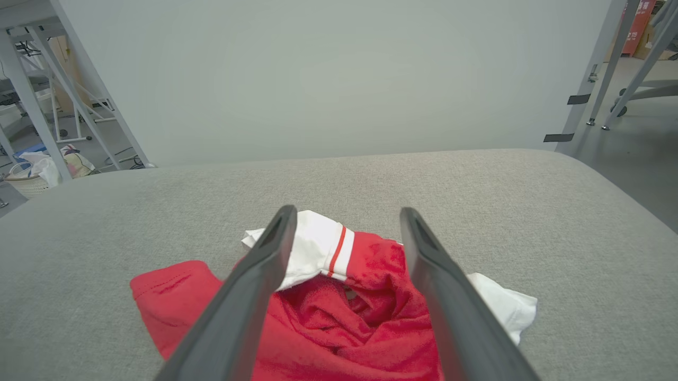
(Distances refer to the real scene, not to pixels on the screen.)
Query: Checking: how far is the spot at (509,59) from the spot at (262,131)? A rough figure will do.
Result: My estimate is 61 centimetres.
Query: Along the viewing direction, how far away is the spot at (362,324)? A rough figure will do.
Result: Close to 19 centimetres.
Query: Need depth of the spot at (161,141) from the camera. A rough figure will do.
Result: Approximately 77 centimetres.
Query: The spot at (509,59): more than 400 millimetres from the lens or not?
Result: yes
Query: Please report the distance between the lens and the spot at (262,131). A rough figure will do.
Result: It's about 71 centimetres away.
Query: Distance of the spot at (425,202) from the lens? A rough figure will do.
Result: Maybe 34 centimetres.
